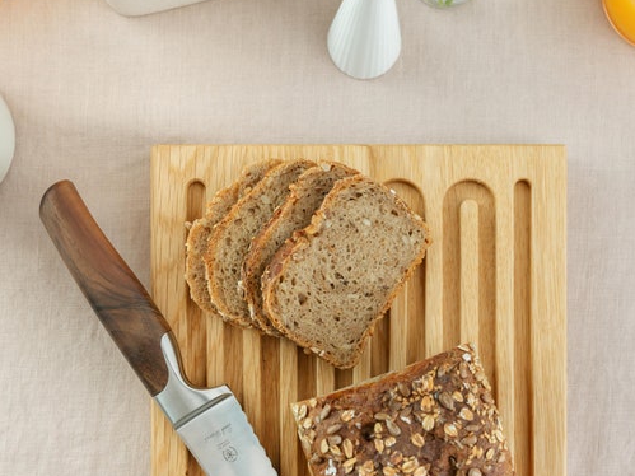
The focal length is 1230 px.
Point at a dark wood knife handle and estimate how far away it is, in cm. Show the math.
Location: (107, 283)
Opposite edges: (51, 186), (166, 382)
Apparent size = sqrt((166 - 51)**2 + (382 - 186)**2) = 227 px
Physical size ~ 12.8 cm
Depth = focal length * physical size / apparent size = 1230 * 12.8 / 227 = 69.4 cm
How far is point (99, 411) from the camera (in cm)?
74.6
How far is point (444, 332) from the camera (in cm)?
73.7
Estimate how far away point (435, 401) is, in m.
0.68
